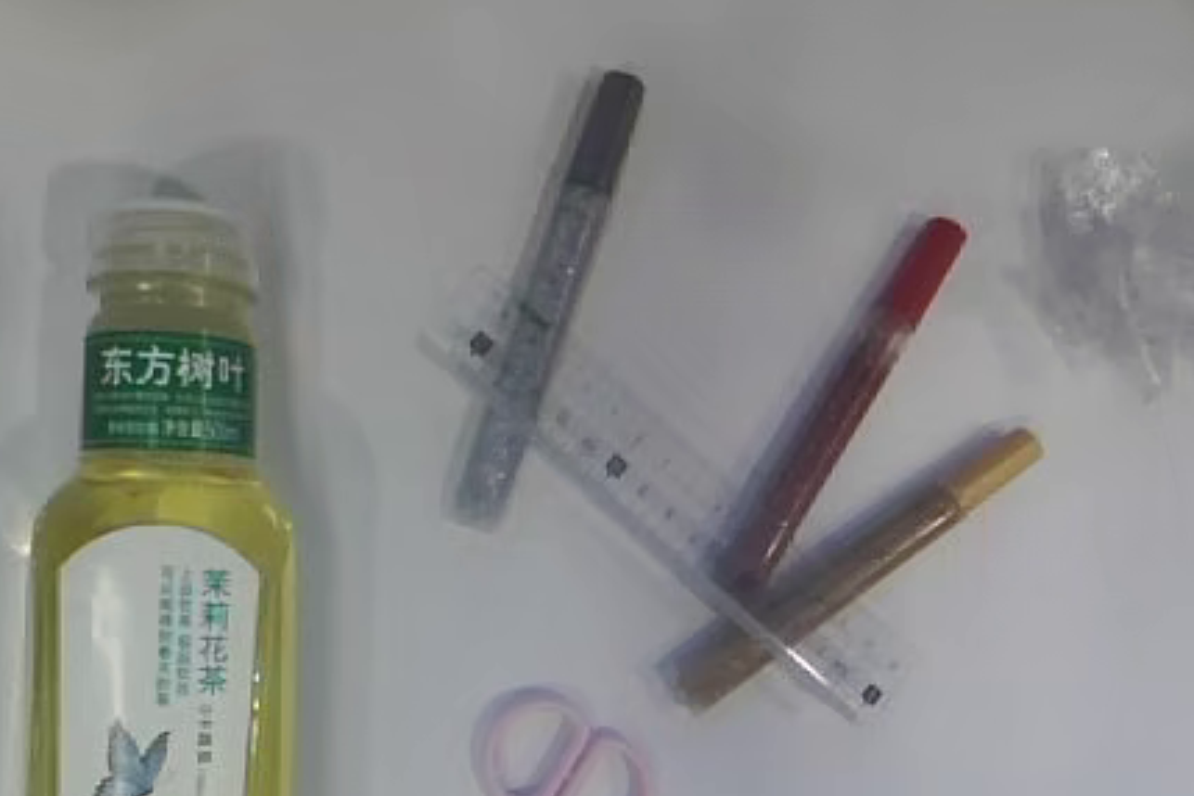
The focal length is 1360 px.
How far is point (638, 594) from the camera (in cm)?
39.1
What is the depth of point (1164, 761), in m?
0.426
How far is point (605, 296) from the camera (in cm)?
38.6
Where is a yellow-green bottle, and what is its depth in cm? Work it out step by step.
Location: (160, 733)
Endpoints: (36, 640), (294, 644)
Apparent span = sqrt((294 - 36)^2 + (644 - 640)^2) = 258 px
Physical span: about 5.9 cm
Depth = focal length * physical span / apparent span = 1360 * 5.9 / 258 = 31.1 cm
